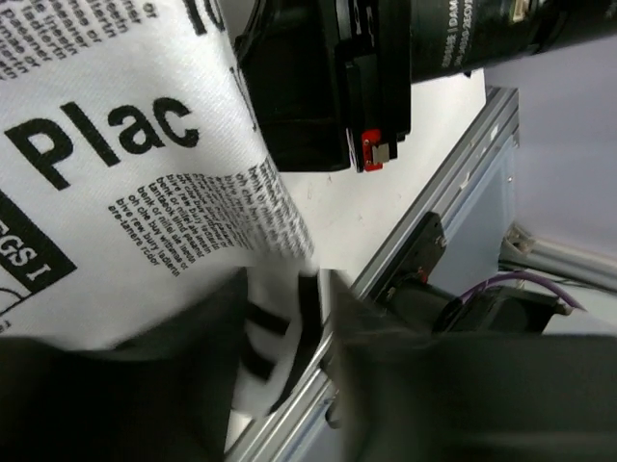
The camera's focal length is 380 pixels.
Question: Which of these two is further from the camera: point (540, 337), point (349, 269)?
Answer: point (349, 269)

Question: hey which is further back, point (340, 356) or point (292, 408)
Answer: point (292, 408)

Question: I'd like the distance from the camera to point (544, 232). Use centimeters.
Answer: 59.8 cm

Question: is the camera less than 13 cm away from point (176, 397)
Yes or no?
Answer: yes

